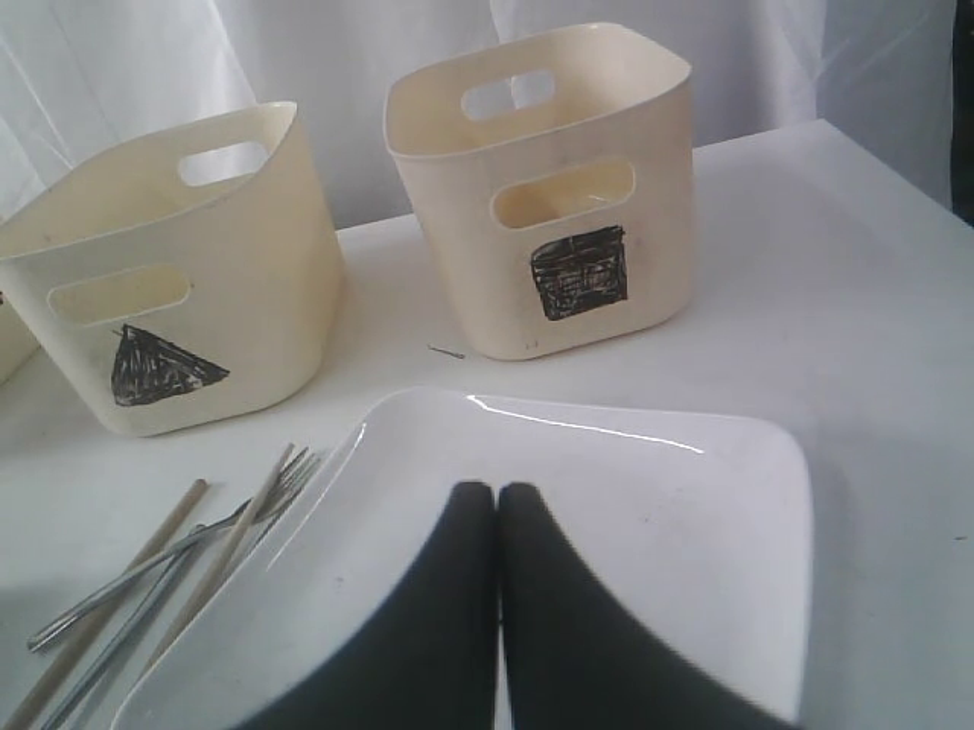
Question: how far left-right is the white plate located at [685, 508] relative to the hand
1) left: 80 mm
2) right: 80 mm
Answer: 2) right: 80 mm

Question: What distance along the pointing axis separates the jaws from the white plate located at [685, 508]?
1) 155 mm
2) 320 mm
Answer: 1) 155 mm

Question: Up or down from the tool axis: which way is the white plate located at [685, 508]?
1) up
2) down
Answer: 2) down

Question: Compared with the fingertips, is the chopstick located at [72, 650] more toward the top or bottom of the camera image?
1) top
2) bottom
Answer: 2) bottom

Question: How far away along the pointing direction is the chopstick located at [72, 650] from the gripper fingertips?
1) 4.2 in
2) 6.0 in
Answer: 2) 6.0 in

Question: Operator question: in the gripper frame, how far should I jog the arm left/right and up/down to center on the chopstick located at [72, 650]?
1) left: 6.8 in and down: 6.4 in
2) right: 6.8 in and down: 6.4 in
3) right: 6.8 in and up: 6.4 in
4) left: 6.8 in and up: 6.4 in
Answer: 1) left: 6.8 in and down: 6.4 in

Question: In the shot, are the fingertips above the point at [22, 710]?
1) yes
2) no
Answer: 1) yes

